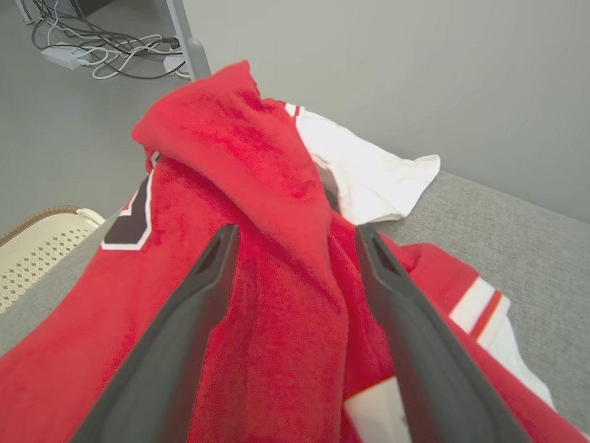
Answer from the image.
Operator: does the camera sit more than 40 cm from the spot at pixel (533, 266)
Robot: No.
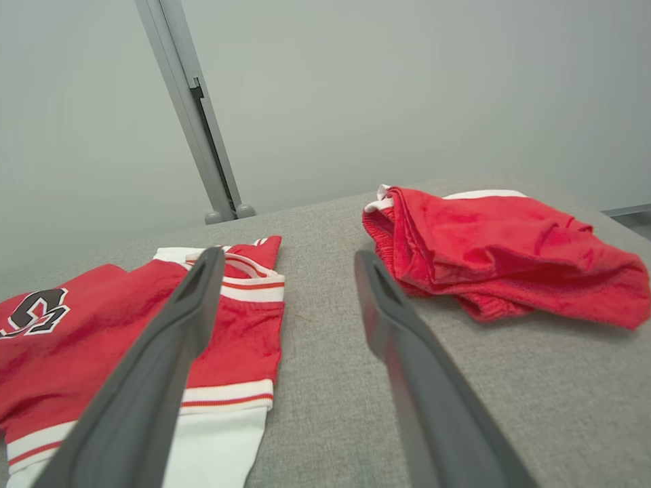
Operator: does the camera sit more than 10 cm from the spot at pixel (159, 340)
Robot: No.
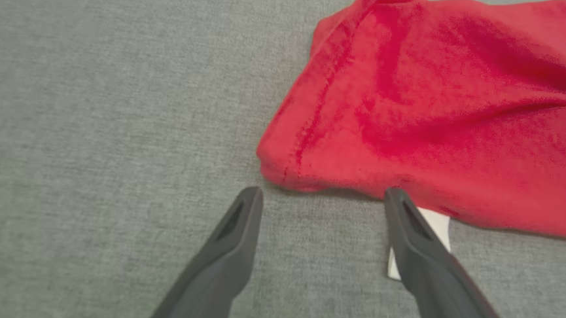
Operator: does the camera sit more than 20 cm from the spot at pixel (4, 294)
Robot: No.
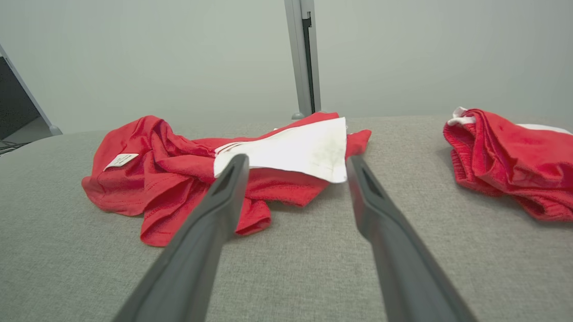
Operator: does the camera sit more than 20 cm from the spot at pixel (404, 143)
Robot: Yes.
